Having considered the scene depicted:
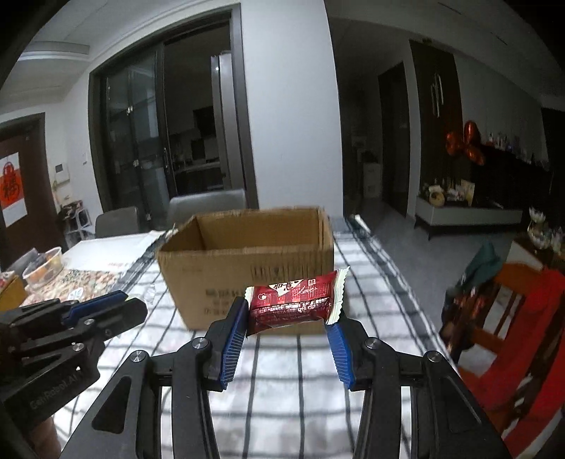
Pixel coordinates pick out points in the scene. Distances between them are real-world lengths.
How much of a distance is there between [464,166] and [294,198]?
2160 mm

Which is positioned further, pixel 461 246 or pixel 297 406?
pixel 461 246

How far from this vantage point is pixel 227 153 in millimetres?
1573

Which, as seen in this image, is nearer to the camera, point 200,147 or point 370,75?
point 370,75

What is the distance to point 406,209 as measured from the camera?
2550 mm

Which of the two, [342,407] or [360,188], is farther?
[360,188]

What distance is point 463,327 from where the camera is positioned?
1.149ft

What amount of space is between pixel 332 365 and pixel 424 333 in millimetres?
154

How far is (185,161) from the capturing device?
11.437 ft

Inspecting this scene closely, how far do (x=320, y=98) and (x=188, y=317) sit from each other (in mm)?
1403

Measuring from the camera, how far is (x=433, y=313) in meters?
1.150

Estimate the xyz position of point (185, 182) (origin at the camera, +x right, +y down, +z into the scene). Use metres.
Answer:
(-1.712, -1.048, 3.349)

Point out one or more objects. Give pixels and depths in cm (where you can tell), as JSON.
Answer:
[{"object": "bowl", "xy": [44, 264]}, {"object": "red snack packet", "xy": [295, 300], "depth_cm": 10.7}, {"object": "red chair", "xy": [523, 317]}]

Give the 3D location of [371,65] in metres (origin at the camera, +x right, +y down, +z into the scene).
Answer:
(1.337, -2.777, 2.342)

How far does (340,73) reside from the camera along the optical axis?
106.25 inches

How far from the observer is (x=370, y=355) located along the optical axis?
0.070 meters

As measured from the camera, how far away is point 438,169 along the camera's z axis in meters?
1.942

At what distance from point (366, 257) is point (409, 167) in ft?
8.069
